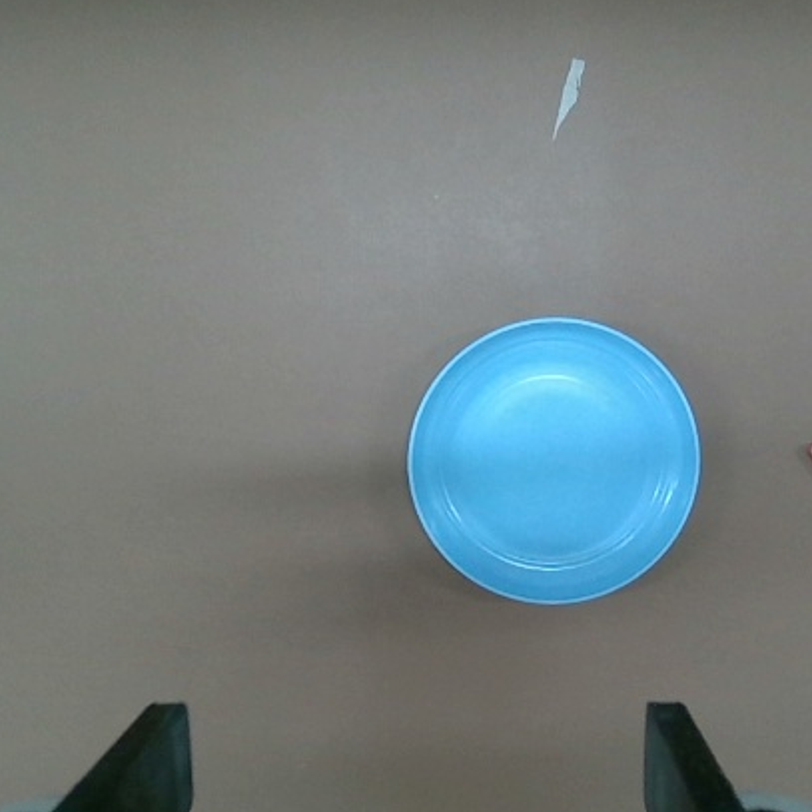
Tell me how wide the blue plate is. In meters, please. Return JSON.
Answer:
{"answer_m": 0.197}
Where along the depth axis is the blue plate, counting from the camera? In meters, please. Return JSON.
Answer:
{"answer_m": 0.543}
